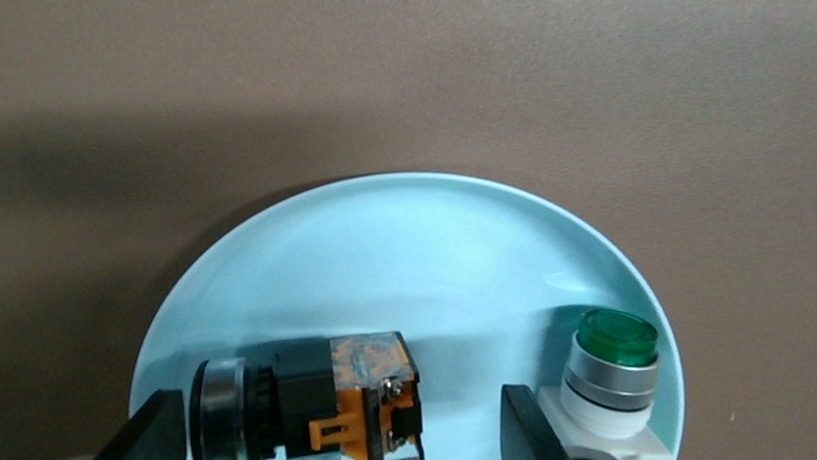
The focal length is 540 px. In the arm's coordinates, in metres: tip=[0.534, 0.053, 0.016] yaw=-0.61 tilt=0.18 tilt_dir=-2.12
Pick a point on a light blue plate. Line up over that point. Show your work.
Light blue plate: pixel (468, 265)
Going straight down, the gripper lands at: (346, 398)
Offset right in the image ≈ 0.040 m
Offset up in the image ≈ 0.033 m
Image right, in the arm's axes = (cos(yaw), sin(yaw)) = (cos(-0.61), sin(-0.61)) = (0.820, -0.573)
Image up, in the arm's axes = (-sin(yaw), cos(yaw)) = (0.573, 0.820)
Move = offset right × image right + offset up × image up = 0.040 × (0.820, -0.573) + 0.033 × (0.573, 0.820) = (0.052, 0.004) m
Target = tip + move = (0.534, 0.053) + (0.052, 0.004) = (0.586, 0.057) m
Length of the move = √(0.052² + 0.004²) = 0.052 m
Lined up before the move (within 0.02 m)? 0.052 ≥ 0.02, so no
